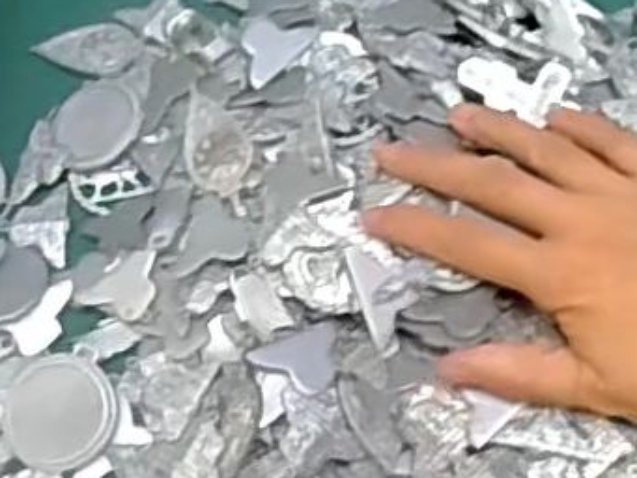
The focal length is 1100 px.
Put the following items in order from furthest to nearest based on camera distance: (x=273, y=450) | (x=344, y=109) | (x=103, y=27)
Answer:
1. (x=103, y=27)
2. (x=344, y=109)
3. (x=273, y=450)

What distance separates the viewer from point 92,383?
384 mm

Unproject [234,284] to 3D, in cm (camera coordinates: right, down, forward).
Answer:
(-3.0, 1.6, 39.2)

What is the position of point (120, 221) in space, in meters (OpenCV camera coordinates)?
(-0.076, -0.007, 0.422)

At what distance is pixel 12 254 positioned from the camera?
421 mm

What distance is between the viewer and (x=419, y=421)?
14.55 inches

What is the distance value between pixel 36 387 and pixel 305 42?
173mm

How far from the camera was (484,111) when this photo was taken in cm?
40.6

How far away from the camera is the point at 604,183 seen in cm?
37.0

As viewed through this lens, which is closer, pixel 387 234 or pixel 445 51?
pixel 387 234

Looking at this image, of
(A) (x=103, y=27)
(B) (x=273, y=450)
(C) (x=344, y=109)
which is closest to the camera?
(B) (x=273, y=450)

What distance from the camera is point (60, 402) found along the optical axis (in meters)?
0.38

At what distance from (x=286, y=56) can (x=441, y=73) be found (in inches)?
2.48

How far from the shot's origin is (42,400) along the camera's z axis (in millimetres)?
384

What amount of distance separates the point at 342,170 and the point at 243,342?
0.244 feet

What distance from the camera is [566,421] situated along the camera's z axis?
369 millimetres

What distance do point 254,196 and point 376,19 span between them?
94 mm

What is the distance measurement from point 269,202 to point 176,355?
0.07 metres

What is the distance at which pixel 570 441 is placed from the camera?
0.36 meters

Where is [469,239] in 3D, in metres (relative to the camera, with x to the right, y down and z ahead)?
(0.051, 0.000, 0.374)

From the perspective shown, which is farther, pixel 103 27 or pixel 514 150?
pixel 103 27

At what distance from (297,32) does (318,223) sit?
0.320 ft
